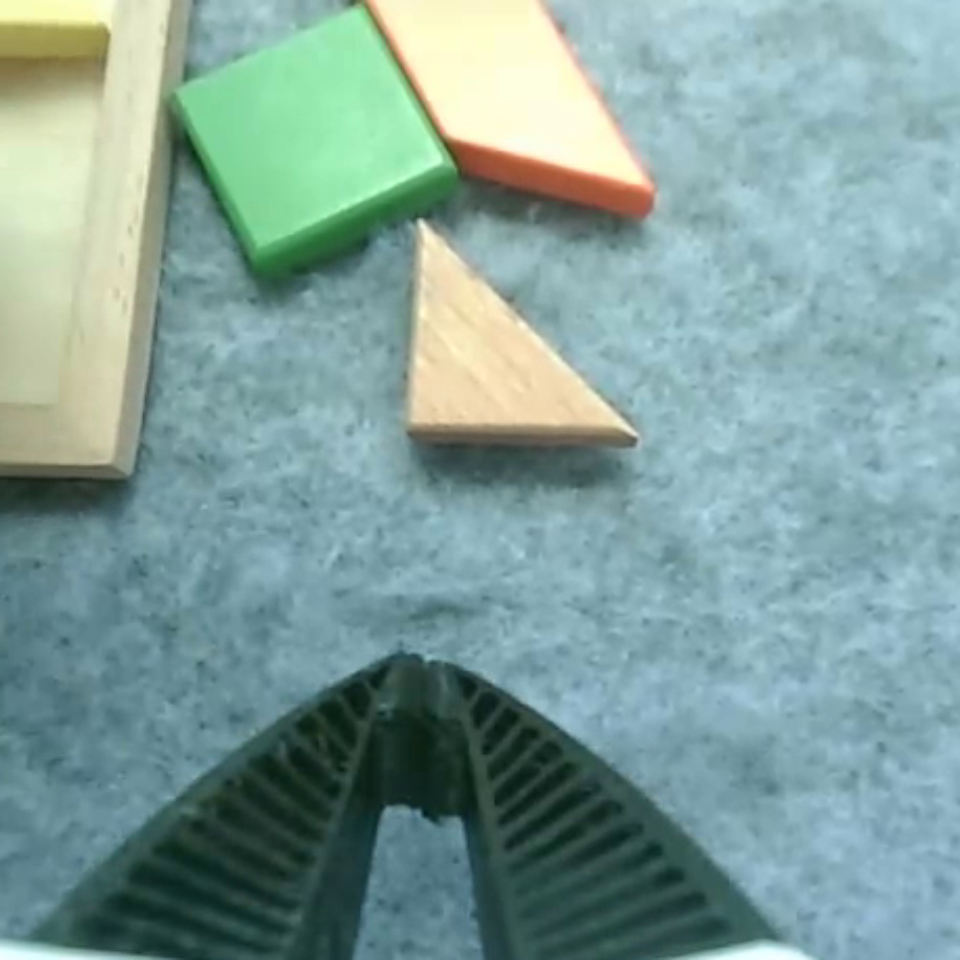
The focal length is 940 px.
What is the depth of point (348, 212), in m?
0.151
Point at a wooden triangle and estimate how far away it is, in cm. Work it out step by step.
Position in the image: (491, 382)
Edges: (422, 439), (531, 329)
Span in pixels = sqrt((531 - 422)**2 + (439 - 329)**2) = 155 px
Actual span ~ 2.4 cm
Depth = focal length * actual span / span in pixels = 940 * 2.4 / 155 = 14.6 cm
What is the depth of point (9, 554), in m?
0.149
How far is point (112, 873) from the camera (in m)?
0.085
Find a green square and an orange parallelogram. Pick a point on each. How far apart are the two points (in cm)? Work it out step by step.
Green square: at (319, 147), depth ~ 15.3 cm
Orange parallelogram: at (514, 105), depth ~ 15.4 cm
Offset in the image plane ~ 3.2 cm
Depth offset = 15.4 - 15.3 = 0.1 cm
Straight-line distance = sqrt(offset in the image plane**2 + depth offset**2) = sqrt(3.2**2 + 0.1**2) = 3.2 cm
